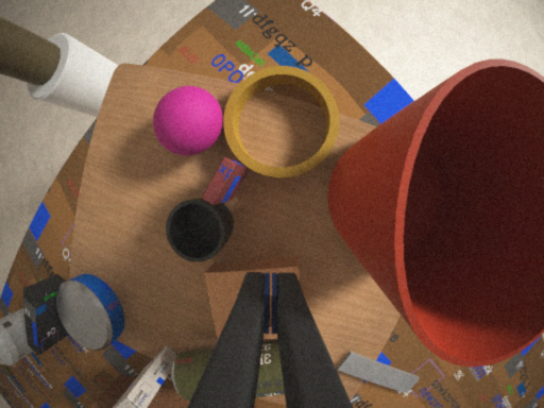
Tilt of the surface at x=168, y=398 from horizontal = 90 degrees
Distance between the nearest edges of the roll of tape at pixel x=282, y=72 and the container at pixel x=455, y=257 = 1.1 cm
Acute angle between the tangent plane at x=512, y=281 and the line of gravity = 0 degrees
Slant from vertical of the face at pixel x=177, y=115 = 82 degrees
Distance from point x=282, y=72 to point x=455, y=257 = 19.4 cm
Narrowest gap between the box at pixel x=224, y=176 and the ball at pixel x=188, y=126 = 2.3 cm
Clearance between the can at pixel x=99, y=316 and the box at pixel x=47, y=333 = 0.7 cm
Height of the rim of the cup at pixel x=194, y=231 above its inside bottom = 3.5 cm
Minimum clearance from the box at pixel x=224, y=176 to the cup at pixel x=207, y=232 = 0.5 cm
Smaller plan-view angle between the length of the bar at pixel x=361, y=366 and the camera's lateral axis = 29 degrees
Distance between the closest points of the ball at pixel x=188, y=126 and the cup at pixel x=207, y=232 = 3.5 cm
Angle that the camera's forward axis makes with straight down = 6 degrees
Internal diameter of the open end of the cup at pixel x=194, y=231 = 4.1 cm
